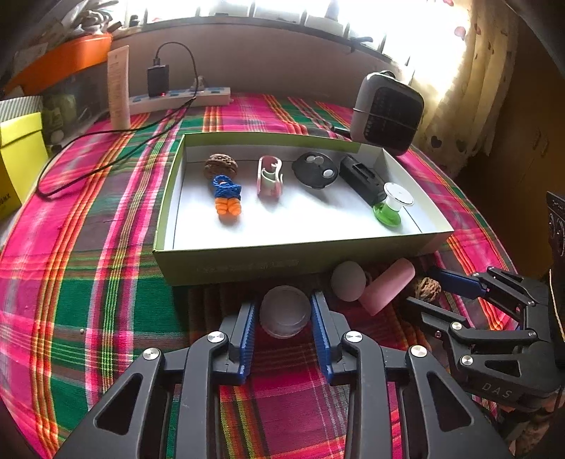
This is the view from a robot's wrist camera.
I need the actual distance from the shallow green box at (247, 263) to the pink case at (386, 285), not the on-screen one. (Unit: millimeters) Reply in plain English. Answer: Straight-line distance, the shallow green box at (247, 263) to the pink case at (386, 285): 89 mm.
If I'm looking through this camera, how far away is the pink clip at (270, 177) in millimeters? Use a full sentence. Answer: Along the camera's viewing axis, the pink clip at (270, 177) is 194 mm out.
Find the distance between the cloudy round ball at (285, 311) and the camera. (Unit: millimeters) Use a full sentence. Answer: The range from the camera to the cloudy round ball at (285, 311) is 111 mm.
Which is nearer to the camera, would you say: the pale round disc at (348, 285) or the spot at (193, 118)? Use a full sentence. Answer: For the pale round disc at (348, 285) versus the spot at (193, 118), closer to the camera is the pale round disc at (348, 285).
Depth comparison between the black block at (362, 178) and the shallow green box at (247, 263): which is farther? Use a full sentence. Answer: When the black block at (362, 178) and the shallow green box at (247, 263) are compared by camera distance, the farther is the black block.
